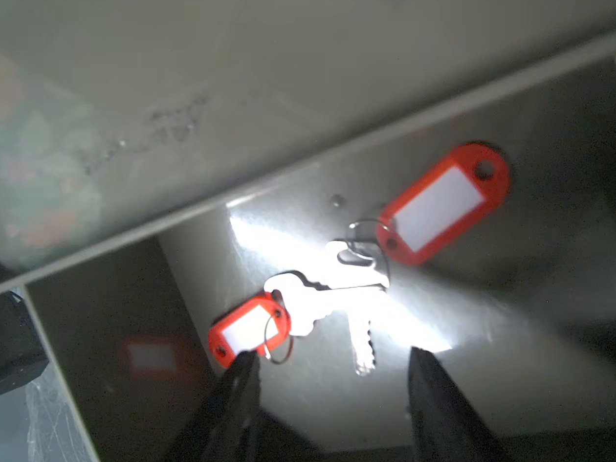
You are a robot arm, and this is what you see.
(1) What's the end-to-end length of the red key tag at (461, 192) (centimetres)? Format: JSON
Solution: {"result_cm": 4.8}
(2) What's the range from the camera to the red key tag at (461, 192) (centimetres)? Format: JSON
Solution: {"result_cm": 10.9}
